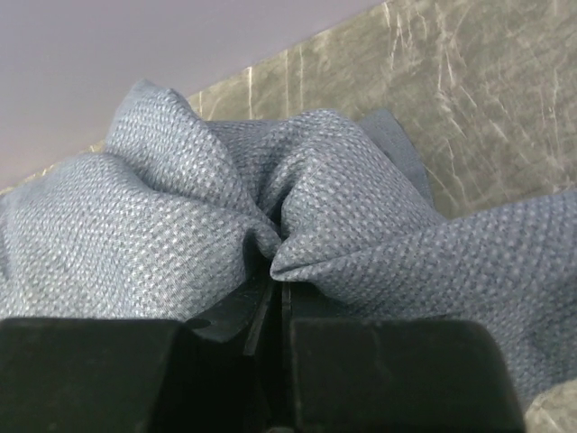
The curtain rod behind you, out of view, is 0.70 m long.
Input: please estimate depth for the woven fabric seen at [180, 207]
Round it.
Output: I'd estimate 11 centimetres.
Input: Give me the range from the camera to the surface at [431, 73]. Round it.
Output: It's roughly 36 centimetres from the lens.
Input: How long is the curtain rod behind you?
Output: 0.70 m
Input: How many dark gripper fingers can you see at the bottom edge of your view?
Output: Two fingers
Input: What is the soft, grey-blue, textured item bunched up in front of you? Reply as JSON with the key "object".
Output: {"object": "fabric"}
Input: Let me check the distance from the woven fabric seen at [180, 207] to the surface at [124, 218]. Round it.
Output: It's about 2 centimetres.
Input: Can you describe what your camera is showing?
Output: A crumpled grey-blue textured cloth is bunched up at my dark gripper fingers, above a brownish-grey surface with pale streaks.
